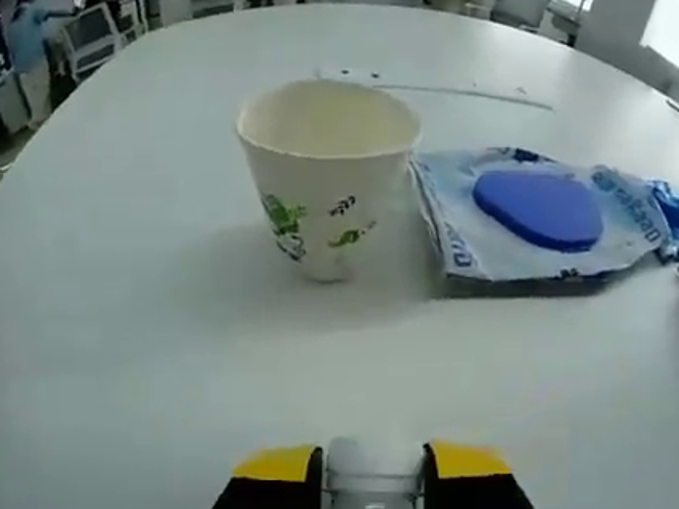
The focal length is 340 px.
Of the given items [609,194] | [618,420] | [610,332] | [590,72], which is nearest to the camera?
[618,420]

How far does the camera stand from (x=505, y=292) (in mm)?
171

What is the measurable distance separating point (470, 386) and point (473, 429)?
0.02m

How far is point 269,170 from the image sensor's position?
0.392 feet

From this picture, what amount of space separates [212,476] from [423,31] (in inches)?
27.08

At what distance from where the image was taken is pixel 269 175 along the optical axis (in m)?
0.12

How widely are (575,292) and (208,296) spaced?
0.706 feet

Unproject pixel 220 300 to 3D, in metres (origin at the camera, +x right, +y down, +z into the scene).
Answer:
(-0.062, 0.022, 0.167)

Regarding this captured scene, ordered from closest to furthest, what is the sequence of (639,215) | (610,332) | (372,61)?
(610,332) < (639,215) < (372,61)

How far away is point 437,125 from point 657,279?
0.23 meters

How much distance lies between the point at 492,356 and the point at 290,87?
6.31 inches

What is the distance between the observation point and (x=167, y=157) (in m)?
0.25

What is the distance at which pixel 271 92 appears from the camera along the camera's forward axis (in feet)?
0.45

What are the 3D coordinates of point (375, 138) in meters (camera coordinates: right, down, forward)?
(0.015, -0.053, 0.147)

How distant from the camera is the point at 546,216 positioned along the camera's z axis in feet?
0.62

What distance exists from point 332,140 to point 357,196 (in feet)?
0.15

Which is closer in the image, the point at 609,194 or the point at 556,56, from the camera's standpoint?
the point at 609,194

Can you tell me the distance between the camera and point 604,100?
0.44 meters

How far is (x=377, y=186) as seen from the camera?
125mm

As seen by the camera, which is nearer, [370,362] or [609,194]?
[370,362]

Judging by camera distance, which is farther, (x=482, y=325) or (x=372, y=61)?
(x=372, y=61)

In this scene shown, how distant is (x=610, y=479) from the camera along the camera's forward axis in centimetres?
10.0

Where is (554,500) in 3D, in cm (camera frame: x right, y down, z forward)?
(9.7, 11.0, 10.0)
